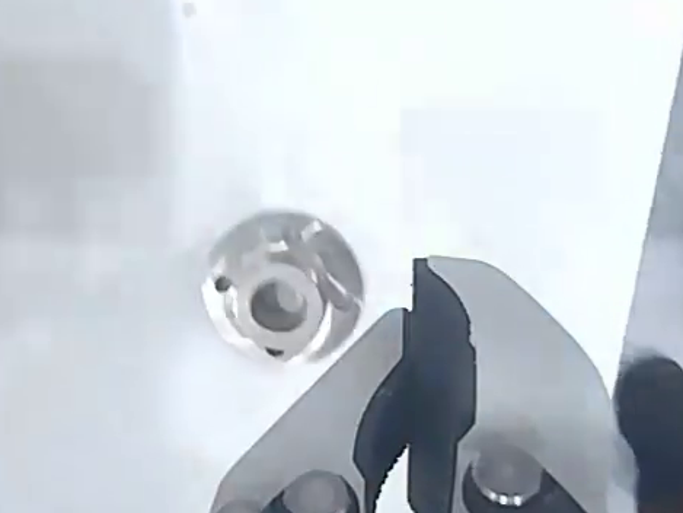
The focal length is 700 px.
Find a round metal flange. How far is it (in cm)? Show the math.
Position in the image: (281, 290)
Edges: (203, 286), (363, 286)
Size in pixels = 363 - 203 = 160 px
Real size ≈ 5.7 cm
Depth = focal length * real size / size in pixels = 700 * 5.7 / 160 = 24.9 cm
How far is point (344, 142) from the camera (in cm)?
23.9
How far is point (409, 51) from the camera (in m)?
0.231
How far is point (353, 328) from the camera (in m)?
0.252
